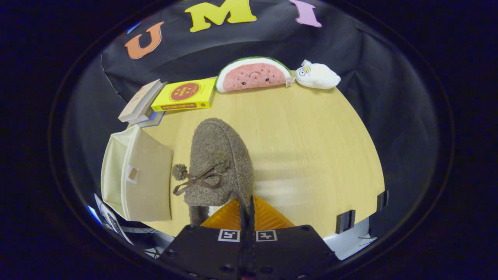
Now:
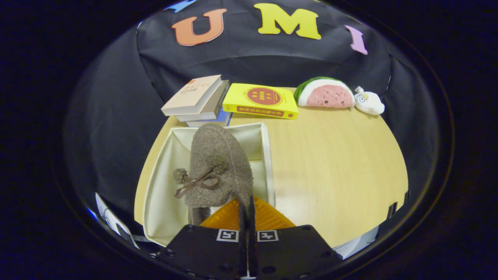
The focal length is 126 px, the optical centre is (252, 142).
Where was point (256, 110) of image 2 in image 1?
[174, 106]
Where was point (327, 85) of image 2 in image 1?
[242, 66]
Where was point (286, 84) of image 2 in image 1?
hidden
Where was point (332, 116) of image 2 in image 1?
[254, 97]
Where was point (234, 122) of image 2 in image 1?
[163, 119]
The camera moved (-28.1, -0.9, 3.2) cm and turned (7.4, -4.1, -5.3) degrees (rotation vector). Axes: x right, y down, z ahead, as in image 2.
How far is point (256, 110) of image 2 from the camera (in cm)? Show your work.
Same point in image 1: (174, 106)
Lens distortion: too large to triangulate
Depth ≈ 41.1 cm
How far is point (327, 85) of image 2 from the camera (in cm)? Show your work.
Same point in image 1: (242, 66)
Lens distortion: too large to triangulate
Depth ≈ 38.6 cm
